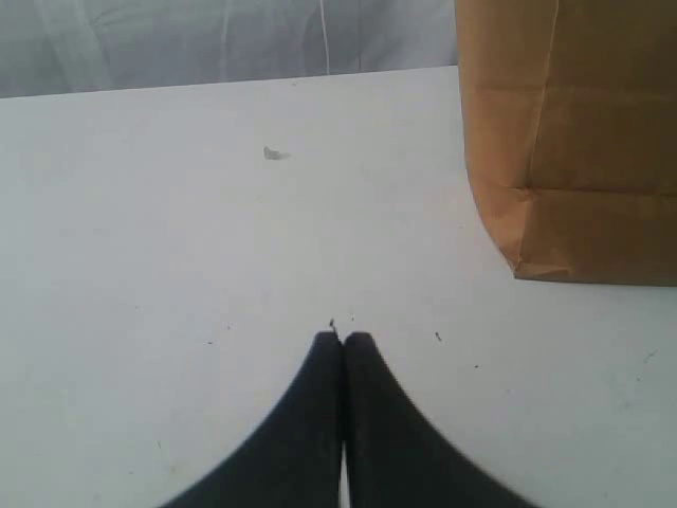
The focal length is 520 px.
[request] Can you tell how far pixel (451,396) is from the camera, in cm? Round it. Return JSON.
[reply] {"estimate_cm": 30}
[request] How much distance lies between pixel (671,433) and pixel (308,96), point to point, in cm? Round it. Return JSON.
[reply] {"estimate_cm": 52}
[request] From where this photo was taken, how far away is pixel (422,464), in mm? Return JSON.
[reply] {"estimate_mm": 69}
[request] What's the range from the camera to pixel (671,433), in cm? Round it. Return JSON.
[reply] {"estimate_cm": 28}
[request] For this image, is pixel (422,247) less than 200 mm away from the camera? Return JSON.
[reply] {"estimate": false}
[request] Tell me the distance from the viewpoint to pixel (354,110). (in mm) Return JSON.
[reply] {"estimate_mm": 623}
